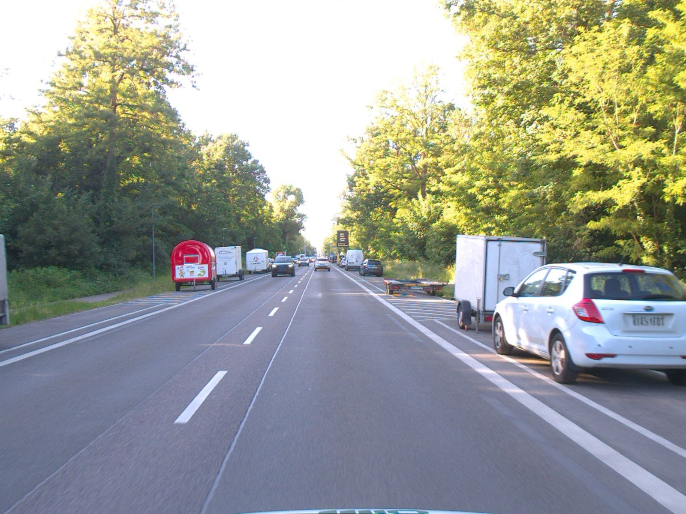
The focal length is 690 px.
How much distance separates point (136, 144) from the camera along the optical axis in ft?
154

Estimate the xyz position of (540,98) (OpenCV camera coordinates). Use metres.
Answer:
(8.08, -6.20, 28.37)

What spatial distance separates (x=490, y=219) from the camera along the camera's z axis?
40769 millimetres

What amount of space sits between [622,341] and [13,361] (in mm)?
8960

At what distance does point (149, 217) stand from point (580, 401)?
46.8 meters

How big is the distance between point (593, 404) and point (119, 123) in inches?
1428

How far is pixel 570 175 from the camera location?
27.8 m

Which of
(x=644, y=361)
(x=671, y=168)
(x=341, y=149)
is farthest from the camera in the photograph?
(x=341, y=149)

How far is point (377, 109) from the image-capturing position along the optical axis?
69.6 m

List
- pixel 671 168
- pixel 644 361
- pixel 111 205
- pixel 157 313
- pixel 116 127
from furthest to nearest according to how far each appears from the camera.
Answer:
1. pixel 111 205
2. pixel 116 127
3. pixel 671 168
4. pixel 157 313
5. pixel 644 361

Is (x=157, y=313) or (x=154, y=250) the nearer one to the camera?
(x=157, y=313)

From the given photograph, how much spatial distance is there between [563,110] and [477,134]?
18.3 meters

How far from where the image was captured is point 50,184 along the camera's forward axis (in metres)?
40.7

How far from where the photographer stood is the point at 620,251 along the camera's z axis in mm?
27016

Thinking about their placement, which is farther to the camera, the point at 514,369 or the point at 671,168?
the point at 671,168

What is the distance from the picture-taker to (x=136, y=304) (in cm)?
2545

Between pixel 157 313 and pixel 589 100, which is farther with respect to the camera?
pixel 589 100

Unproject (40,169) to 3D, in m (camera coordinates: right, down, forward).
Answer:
(-20.29, -5.57, 46.30)

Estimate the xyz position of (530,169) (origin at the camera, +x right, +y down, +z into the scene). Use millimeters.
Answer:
(8348, -3712, 30935)

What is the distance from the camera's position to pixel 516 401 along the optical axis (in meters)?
7.56

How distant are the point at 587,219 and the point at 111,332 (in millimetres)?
21009

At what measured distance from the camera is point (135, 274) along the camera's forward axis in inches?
1808

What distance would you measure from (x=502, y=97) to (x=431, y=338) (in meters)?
17.2
